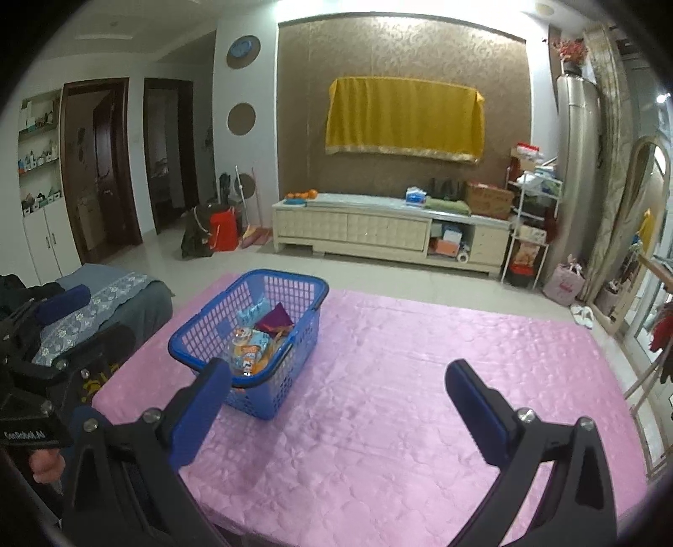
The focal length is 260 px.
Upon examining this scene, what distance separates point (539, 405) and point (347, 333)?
423 mm

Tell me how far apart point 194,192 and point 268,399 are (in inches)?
139.15

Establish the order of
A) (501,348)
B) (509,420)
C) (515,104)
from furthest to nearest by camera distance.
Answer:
(515,104) > (501,348) > (509,420)

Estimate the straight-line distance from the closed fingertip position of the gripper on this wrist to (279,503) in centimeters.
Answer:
26.2

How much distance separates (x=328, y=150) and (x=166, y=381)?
1.752m

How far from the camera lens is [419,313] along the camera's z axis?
0.581 meters

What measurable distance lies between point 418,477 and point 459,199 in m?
1.800

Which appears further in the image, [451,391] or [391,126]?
[391,126]

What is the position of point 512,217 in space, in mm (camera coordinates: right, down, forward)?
(1153, -448, 1391)

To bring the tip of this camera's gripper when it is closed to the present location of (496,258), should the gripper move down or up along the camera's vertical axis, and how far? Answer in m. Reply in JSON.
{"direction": "up", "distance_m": 0.222}

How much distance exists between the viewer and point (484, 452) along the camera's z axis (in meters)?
0.066

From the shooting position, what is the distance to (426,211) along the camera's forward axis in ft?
4.920

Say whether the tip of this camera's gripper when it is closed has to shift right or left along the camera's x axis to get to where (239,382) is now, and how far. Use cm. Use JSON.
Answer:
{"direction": "left", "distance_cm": 11.0}

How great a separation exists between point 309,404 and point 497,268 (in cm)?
168.5

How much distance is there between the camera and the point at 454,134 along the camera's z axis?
140.9 centimetres

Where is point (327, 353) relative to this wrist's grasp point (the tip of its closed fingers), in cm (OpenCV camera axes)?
(-2.2, 9.1, 34.5)

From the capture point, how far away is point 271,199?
2.032 meters

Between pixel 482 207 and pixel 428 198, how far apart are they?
1.210 feet

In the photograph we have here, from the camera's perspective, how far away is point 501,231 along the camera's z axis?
1.423 m

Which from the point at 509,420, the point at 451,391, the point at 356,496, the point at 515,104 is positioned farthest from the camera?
the point at 515,104

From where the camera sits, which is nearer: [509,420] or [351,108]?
[509,420]

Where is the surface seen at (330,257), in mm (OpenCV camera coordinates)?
(-59, -197, 1818)

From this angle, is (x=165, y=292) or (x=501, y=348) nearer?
(x=501, y=348)

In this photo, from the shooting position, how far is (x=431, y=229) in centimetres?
159.1

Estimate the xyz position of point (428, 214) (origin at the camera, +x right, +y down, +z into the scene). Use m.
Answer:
(0.564, -0.440, 1.504)

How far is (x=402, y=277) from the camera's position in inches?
62.06

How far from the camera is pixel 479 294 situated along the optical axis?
55.87 inches
